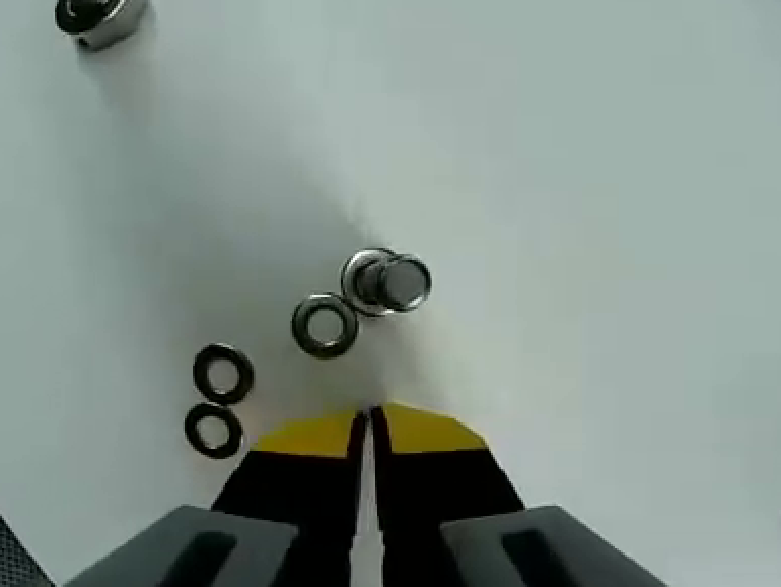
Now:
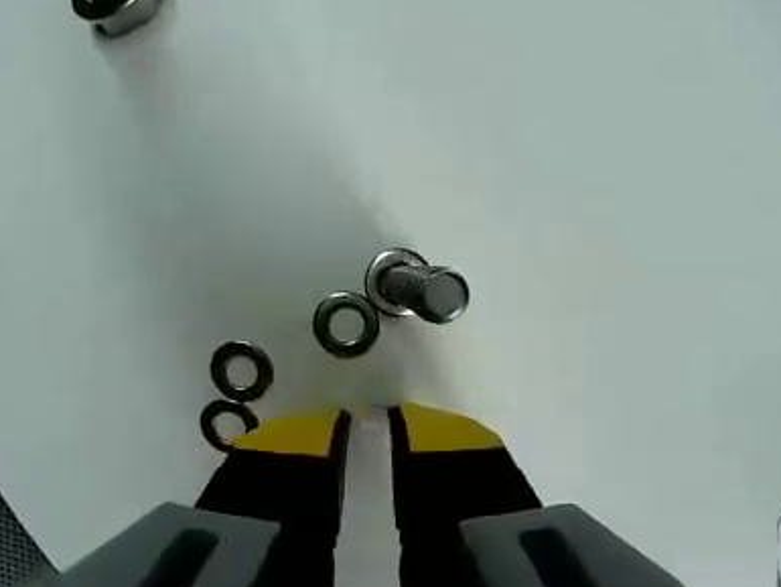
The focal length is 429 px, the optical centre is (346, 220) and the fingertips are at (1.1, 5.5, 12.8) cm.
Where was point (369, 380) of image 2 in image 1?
[350, 381]
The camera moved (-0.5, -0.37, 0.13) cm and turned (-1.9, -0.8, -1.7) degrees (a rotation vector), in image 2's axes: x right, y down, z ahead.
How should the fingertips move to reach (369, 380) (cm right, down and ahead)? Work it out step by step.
In image 1: (350, 381)
Lens distortion: small
Corrected for the turn = (350, 381) rotated by (1.9, 0.8, 1.7) degrees = (351, 365)
Parallax in x = 351 − 369 = -18 px
Pixels from centre = 351 − 346 = 5 px
Depth = (focal length × move right − pixels from centre × move ahead) ÷ parallax = (429 × (-0.5) − 5 × 0.13) ÷ (-18) = (-214.5 − 0.65) ÷ (-18) = -215.15 ÷ (-18) = 12.0 cm
Right of the camera ≈ 0.7 cm
Down from the camera ≈ 4.7 cm
Offset = (right, down, depth) − fingertips = (0.7, 4.7, 12.0) − (1.1, 5.5, 12.8) = (-0.4, -0.8, -0.8) cm
If I closed now, would that point be between the fingertips? yes
